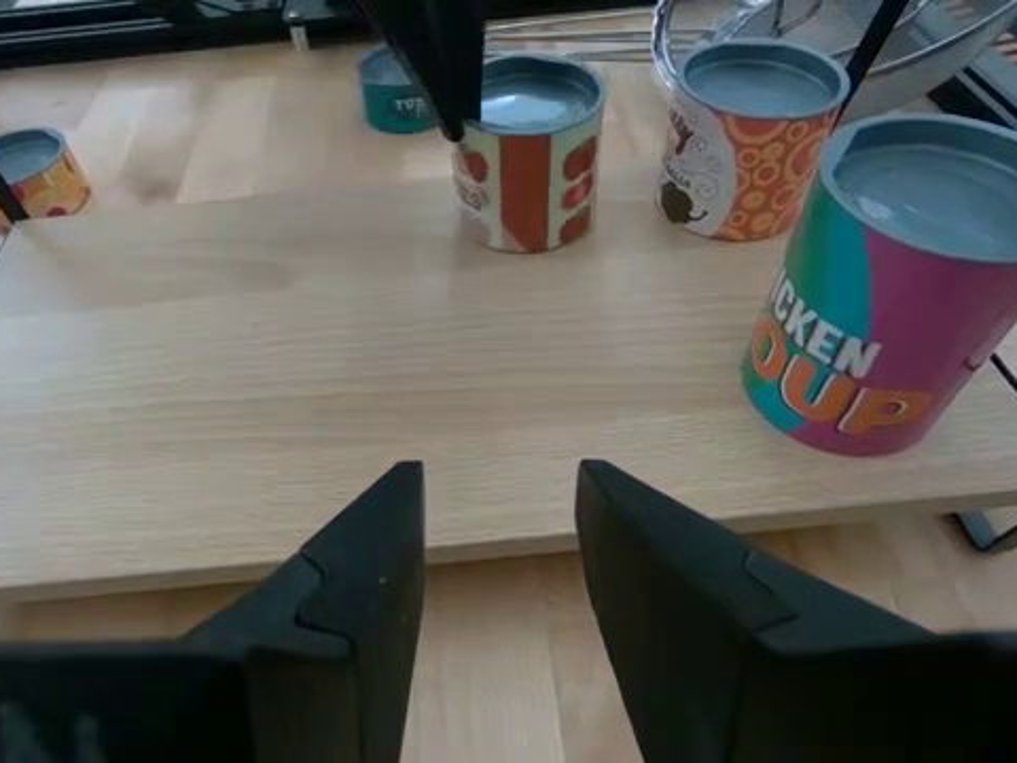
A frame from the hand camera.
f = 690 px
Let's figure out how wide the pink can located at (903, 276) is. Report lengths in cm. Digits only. 6.8
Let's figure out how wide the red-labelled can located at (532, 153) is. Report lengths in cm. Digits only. 5.6
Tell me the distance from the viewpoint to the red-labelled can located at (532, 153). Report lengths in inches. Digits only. 10.3
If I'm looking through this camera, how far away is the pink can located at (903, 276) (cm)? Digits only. 17.4
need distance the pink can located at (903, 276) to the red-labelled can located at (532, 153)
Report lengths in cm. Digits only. 13.5
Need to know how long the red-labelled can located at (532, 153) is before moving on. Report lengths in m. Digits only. 0.080
